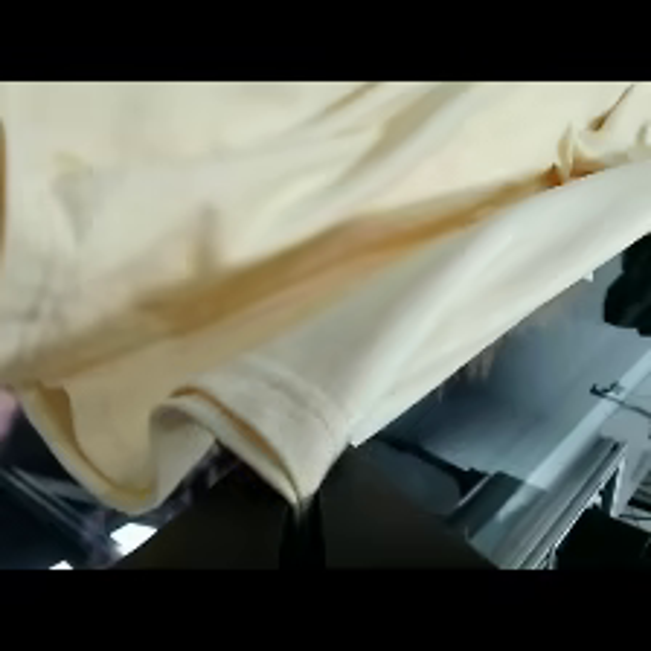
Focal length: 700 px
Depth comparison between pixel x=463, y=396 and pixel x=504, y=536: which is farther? Pixel x=504, y=536.
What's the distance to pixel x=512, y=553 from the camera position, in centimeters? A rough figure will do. Roughly 67 centimetres.
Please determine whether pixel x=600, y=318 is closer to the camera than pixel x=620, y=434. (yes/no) Yes.
